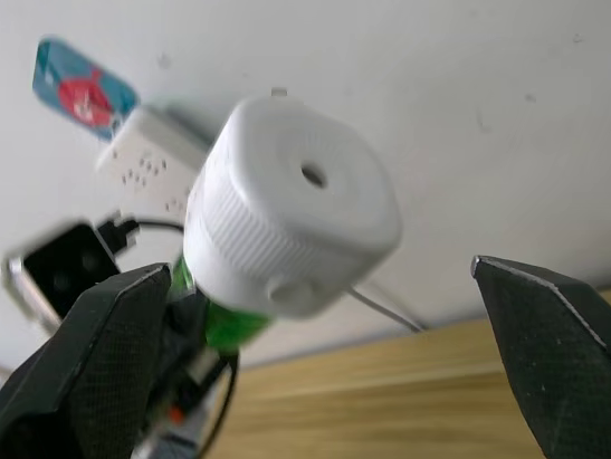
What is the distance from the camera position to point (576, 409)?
6.9 cm

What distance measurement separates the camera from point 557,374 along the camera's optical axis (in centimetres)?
7.4

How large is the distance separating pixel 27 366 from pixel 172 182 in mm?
334

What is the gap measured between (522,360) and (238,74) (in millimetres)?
307

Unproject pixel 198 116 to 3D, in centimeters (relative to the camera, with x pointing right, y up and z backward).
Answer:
(-9.4, 9.9, -37.8)

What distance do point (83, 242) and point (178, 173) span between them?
6.72 inches

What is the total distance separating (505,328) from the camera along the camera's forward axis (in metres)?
0.093

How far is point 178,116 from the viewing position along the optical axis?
381 mm

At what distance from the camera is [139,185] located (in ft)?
1.286

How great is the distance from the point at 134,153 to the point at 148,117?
34 millimetres

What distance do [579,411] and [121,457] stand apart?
0.074 metres

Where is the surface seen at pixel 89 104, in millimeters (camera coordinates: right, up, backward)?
(-198, 115, -387)

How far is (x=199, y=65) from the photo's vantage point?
34.2 cm

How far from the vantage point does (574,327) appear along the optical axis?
7.0 centimetres

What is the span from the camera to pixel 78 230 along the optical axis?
21.3cm

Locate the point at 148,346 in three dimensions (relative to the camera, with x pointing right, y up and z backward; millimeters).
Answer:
(-31, -23, -83)

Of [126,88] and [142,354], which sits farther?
[126,88]

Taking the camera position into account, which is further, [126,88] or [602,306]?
[126,88]

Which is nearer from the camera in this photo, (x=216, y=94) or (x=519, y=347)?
(x=519, y=347)

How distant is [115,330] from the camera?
0.069 metres

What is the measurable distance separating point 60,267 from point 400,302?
369mm
